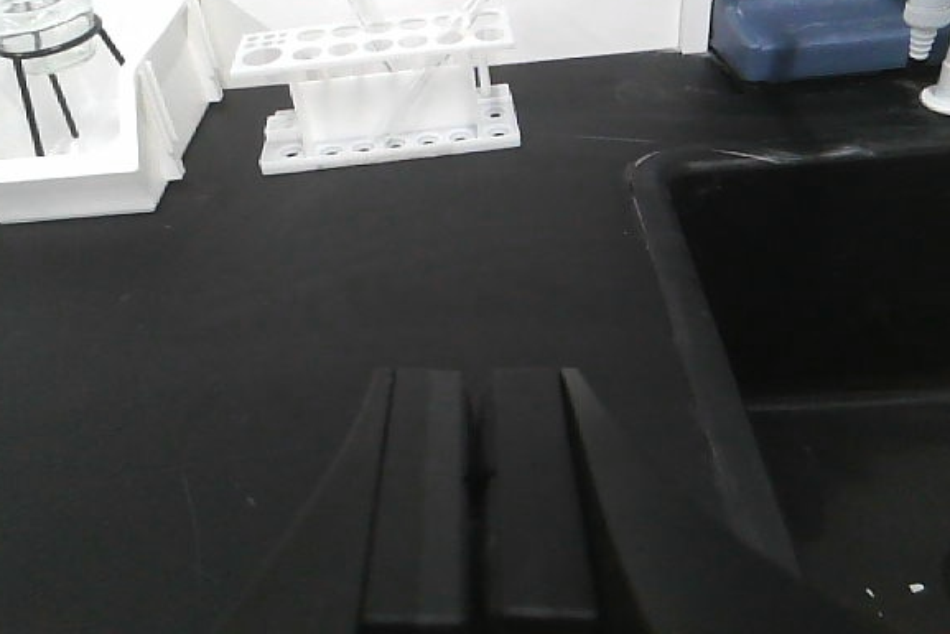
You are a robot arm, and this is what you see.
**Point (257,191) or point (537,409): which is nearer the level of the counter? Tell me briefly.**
Point (257,191) is lower.

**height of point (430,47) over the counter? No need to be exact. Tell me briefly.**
Its height is 4 inches.

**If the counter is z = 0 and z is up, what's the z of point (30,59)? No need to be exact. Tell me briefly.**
It's 5 inches up.

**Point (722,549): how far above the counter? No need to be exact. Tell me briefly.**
Its height is 11 inches.

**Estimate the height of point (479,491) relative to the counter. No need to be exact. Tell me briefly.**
Its height is 11 inches.

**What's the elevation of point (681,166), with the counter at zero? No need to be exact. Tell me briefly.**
It's 0 inches up.

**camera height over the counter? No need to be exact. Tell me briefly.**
The camera is at 14 inches.

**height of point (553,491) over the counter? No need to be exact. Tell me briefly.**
Its height is 11 inches.

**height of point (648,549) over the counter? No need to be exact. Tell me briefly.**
Its height is 11 inches.

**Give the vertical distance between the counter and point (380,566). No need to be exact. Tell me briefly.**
Its height is 11 inches.

